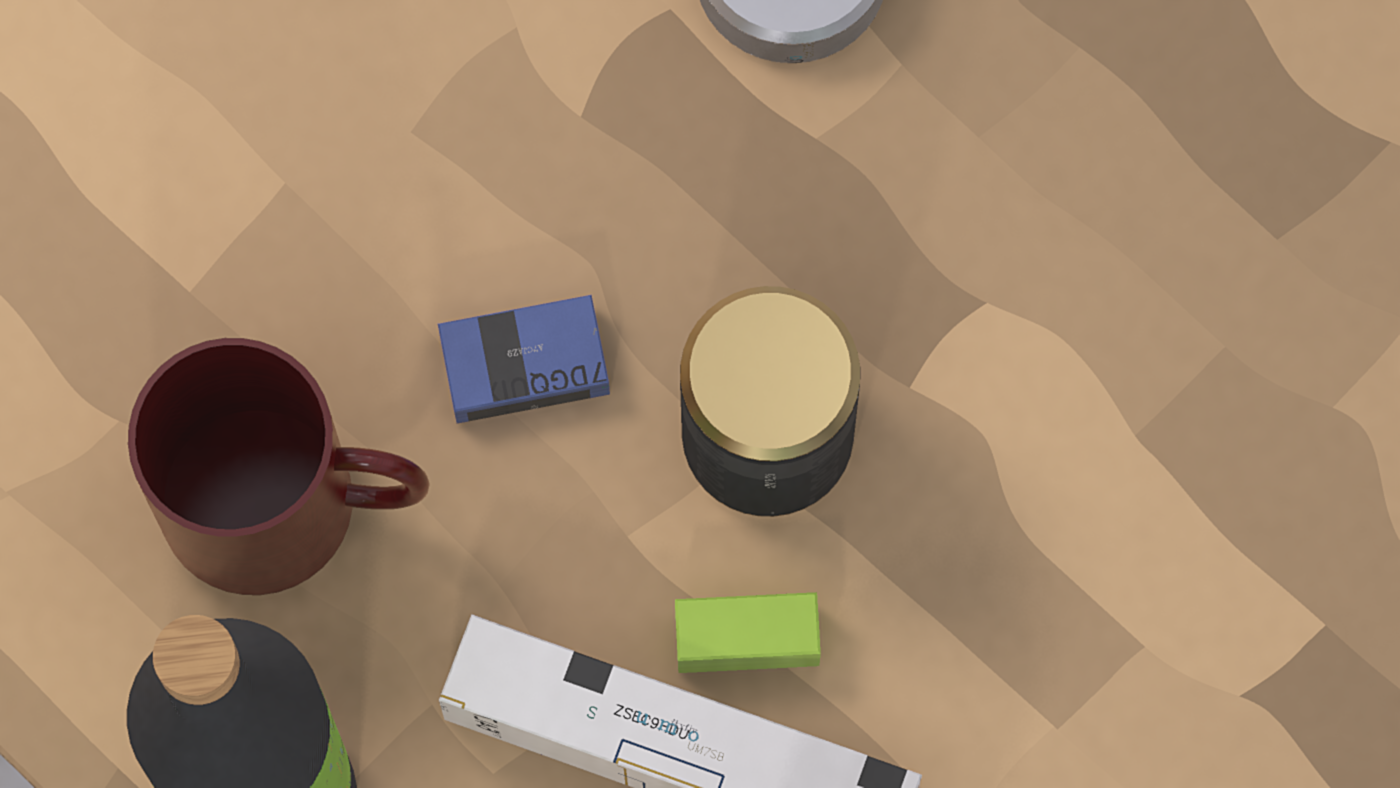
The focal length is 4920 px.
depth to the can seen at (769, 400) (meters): 2.01
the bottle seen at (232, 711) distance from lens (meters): 1.83
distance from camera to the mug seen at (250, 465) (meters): 2.11
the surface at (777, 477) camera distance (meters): 2.04
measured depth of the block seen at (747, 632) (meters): 2.07
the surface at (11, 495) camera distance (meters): 2.11
